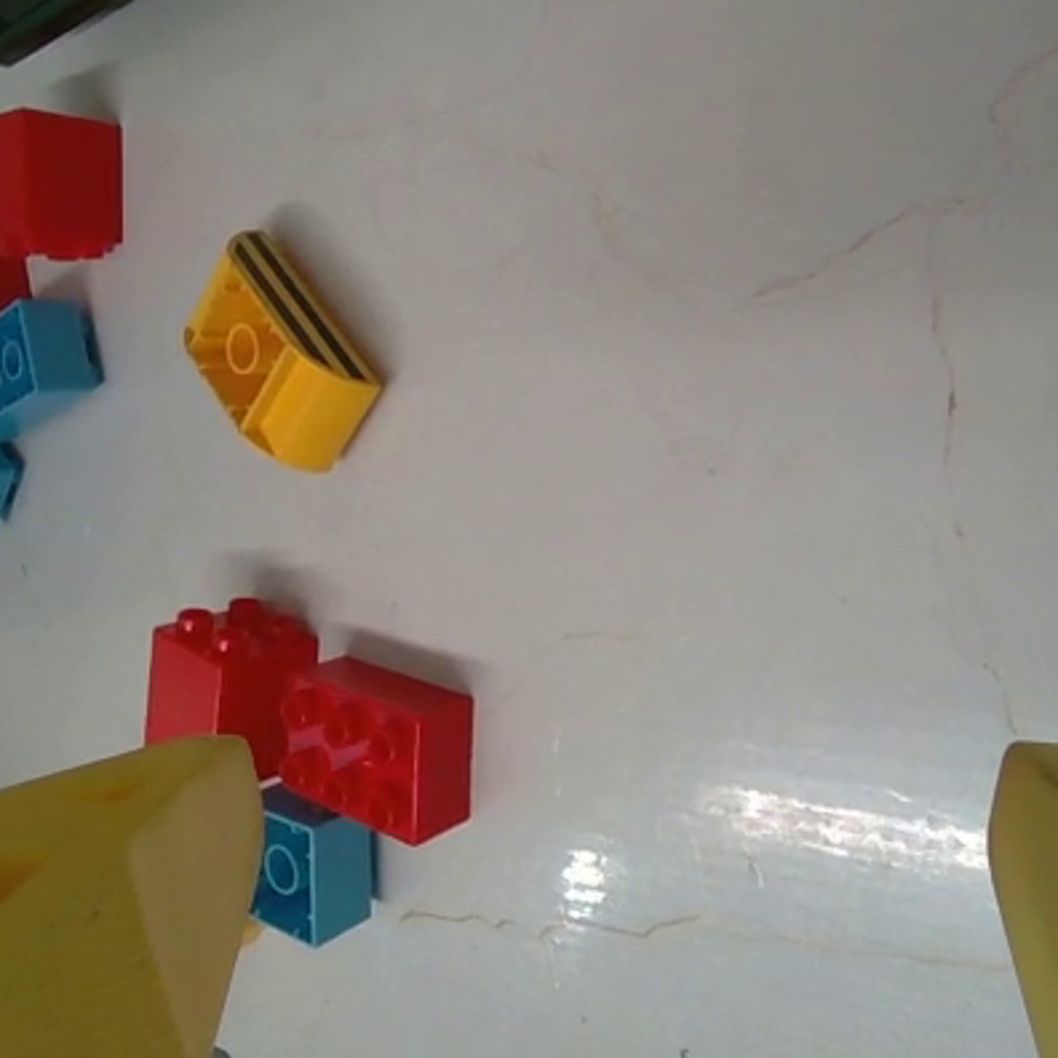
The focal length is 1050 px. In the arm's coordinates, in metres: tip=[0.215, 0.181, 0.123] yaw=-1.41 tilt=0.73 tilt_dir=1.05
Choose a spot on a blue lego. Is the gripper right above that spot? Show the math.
Blue lego: at (311, 872)
Where the gripper would land: (984, 591)
Gap right in the image ≈ -0.158 m
Gap up in the image ≈ -0.087 m
Image right, in the arm's axes = (cos(yaw), sin(yaw)) = (cos(-1.41), sin(-1.41)) = (0.160, -0.987)
Image up, in the arm's axes = (-sin(yaw), cos(yaw)) = (0.987, 0.160)
Move = gap right × image right + gap up × image up = -0.158 × (0.160, -0.987) + (-0.087) × (0.987, 0.160) = (-0.111, 0.142) m
New position = tip + move = (0.215, 0.181) + (-0.111, 0.142) = (0.104, 0.323) m
Length of the move = √((-0.111)² + 0.142²) = 0.180 m
Lined up (within 0.02 m)? 0.180 ≥ 0.02, so no
